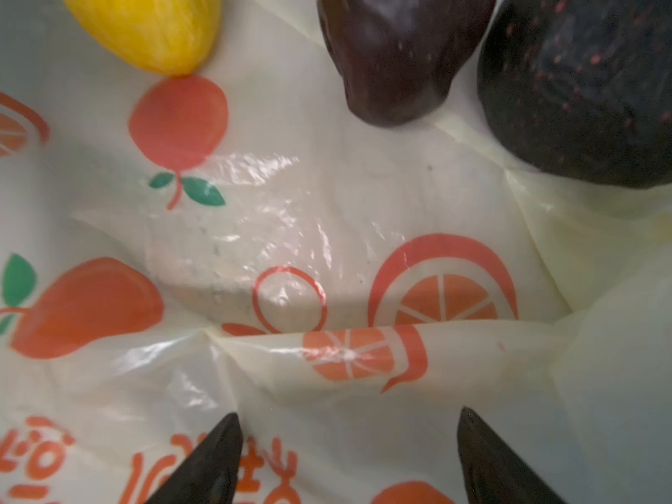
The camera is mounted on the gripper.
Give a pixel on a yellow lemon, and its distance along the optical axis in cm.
(x=154, y=35), 11.1 cm
